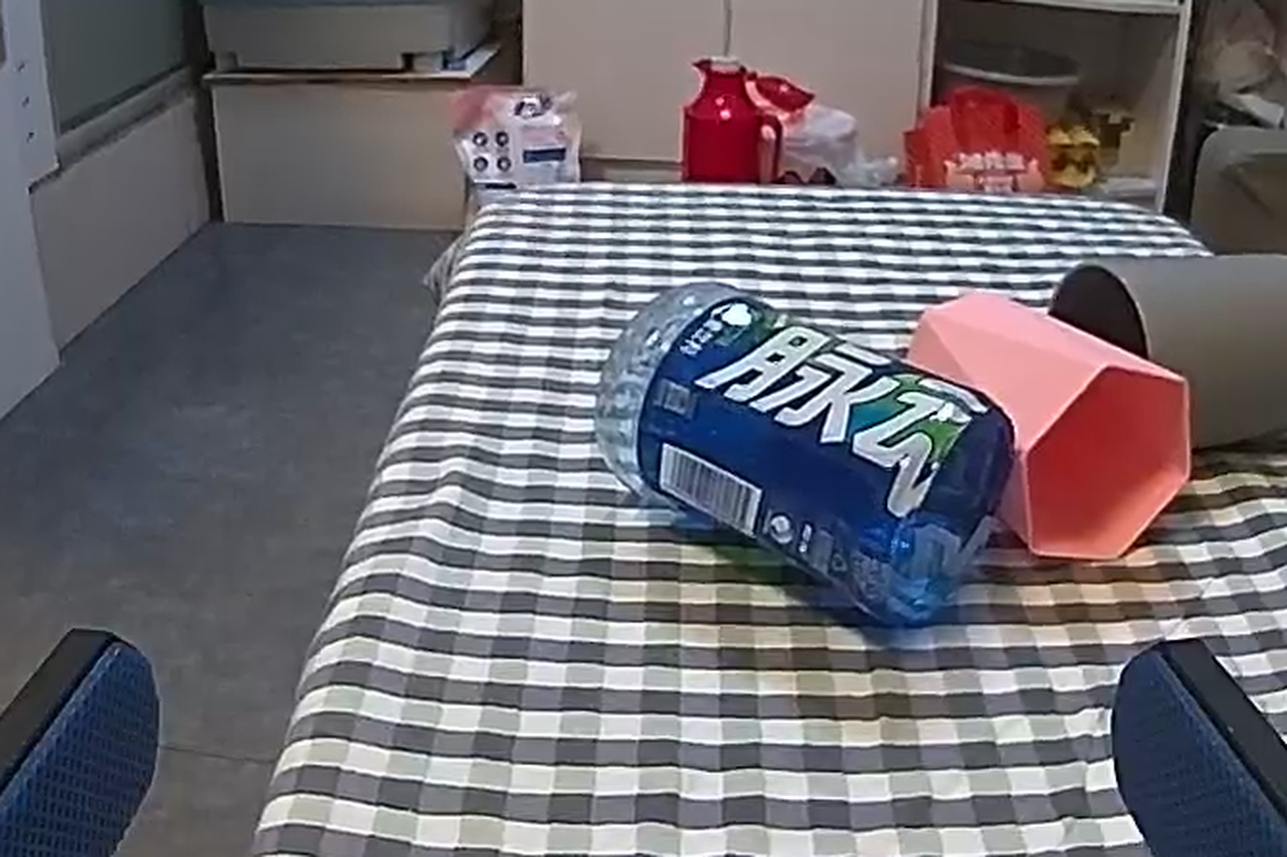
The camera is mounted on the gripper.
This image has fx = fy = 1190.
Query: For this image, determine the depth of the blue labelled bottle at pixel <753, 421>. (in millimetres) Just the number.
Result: 316
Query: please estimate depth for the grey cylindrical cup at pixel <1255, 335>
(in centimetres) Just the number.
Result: 37.4
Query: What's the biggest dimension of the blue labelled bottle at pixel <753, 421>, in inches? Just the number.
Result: 4.8
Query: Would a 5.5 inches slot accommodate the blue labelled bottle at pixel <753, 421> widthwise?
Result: Yes.
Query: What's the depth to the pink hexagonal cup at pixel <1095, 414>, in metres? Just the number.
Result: 0.327
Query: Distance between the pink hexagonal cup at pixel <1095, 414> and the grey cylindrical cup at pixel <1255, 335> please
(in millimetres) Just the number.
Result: 97
